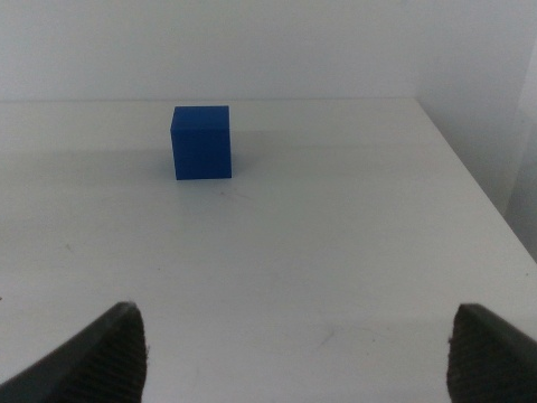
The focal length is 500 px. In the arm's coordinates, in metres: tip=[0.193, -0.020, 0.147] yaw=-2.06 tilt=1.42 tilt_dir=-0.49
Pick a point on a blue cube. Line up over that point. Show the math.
Blue cube: pixel (199, 142)
Going straight down, the gripper lands: below the image
Error right in the image ≈ -0.071 m
Error up in the image ≈ 0.331 m
Image right, in the arm's axes = (cos(yaw), sin(yaw)) = (cos(-2.06), sin(-2.06)) = (-0.470, -0.883)
Image up, in the arm's axes = (-sin(yaw), cos(yaw)) = (0.883, -0.470)
Move = error right * image right + error up * image up = -0.071 * (-0.470, -0.883) + 0.331 * (0.883, -0.470) = (0.326, -0.093) m
New position = tip + move = (0.193, -0.020) + (0.326, -0.093) = (0.519, -0.113) m
Length of the move = sqrt(0.326^2 + (-0.093)^2) = 0.339 m
Lined up before the move (within 0.02 m)? 0.339 >= 0.02, so no
